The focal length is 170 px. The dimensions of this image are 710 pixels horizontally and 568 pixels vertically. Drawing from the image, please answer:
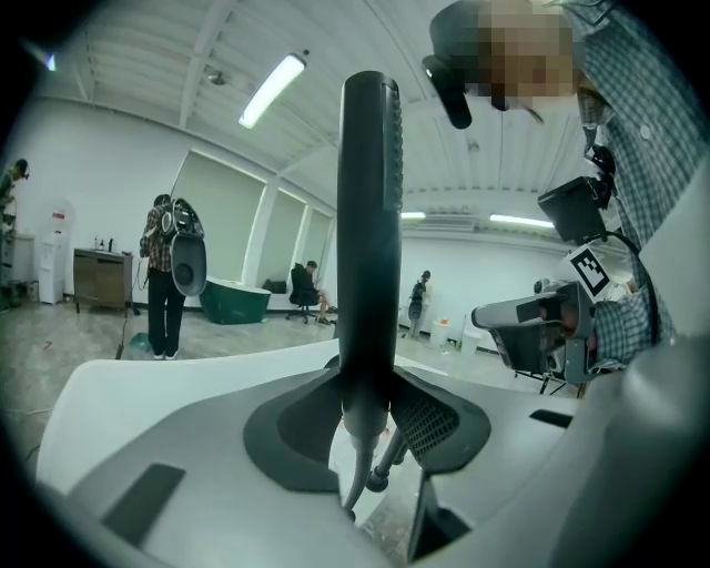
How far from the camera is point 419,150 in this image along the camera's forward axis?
1.866 metres

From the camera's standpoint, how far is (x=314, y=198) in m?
3.642

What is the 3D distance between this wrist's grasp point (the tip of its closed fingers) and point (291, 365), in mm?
856

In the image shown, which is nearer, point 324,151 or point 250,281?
point 324,151

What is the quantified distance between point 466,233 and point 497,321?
4127mm

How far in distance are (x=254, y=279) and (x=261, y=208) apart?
1.375 metres

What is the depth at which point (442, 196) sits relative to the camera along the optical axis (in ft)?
8.551

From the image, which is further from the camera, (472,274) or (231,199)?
(472,274)

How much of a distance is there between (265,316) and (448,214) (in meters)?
4.095

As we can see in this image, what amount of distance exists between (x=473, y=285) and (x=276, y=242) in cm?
444.8

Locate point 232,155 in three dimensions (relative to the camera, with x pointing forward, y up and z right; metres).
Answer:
(2.084, 2.230, -2.173)

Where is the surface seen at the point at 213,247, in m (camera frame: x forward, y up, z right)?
(2.305, 0.605, -2.442)

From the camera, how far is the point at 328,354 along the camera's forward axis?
99.3 centimetres

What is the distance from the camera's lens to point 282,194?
307.5cm

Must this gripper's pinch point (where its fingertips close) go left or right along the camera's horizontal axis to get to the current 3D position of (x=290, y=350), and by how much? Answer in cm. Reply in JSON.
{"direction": "left", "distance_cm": 36.7}

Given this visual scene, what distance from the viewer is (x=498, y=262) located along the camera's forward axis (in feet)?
10.245

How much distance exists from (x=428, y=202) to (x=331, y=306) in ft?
8.967

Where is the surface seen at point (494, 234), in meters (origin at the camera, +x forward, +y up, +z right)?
(3.094, 1.109, 3.112)

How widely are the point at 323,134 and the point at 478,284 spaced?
420.0 cm

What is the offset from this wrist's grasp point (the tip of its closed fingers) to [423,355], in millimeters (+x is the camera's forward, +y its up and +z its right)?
(2640, -1245, 1178)

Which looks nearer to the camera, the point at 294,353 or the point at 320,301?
the point at 294,353

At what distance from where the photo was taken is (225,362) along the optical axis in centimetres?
55.5

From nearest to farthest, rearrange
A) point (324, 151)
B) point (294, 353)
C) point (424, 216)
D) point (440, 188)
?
point (294, 353), point (324, 151), point (440, 188), point (424, 216)

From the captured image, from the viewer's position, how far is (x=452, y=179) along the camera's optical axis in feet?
7.343

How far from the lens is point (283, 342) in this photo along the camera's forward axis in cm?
209.5

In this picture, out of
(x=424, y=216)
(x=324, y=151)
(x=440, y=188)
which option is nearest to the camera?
(x=324, y=151)

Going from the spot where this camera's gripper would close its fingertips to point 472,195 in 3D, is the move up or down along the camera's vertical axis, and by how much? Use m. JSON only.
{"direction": "up", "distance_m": 1.522}
